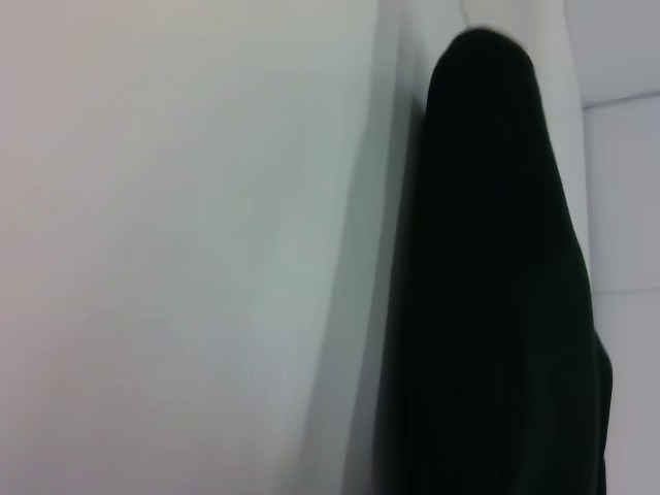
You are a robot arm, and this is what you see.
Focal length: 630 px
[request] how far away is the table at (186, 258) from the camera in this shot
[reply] 14.2 cm.
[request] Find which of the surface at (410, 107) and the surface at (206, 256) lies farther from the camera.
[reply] The surface at (410, 107).
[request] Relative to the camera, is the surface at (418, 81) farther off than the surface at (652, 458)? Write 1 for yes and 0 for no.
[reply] 0
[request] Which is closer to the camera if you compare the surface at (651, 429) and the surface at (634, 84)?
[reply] The surface at (651, 429).
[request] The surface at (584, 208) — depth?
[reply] 101.4 cm.
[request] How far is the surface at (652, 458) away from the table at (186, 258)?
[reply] 89.1 cm.
